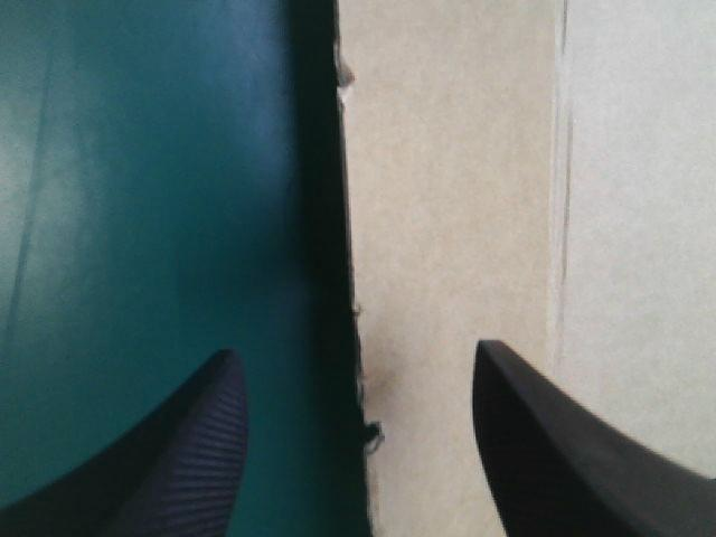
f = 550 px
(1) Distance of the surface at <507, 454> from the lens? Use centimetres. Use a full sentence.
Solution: Looking through the camera, the surface at <507, 454> is about 9.8 centimetres away.
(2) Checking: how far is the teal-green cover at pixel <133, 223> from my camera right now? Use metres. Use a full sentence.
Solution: The teal-green cover at pixel <133, 223> sits 0.169 metres from the camera.
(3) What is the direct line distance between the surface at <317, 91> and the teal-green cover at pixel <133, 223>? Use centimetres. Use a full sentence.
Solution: Going straight from the surface at <317, 91> to the teal-green cover at pixel <133, 223> covers 6.9 centimetres.
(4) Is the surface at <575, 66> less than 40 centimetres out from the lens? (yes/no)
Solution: yes
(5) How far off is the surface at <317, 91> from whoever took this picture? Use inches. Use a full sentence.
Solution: From the viewpoint of this photo, the surface at <317, 91> is 6.7 inches away.
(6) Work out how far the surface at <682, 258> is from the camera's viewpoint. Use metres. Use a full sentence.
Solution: The surface at <682, 258> sits 0.211 metres from the camera.
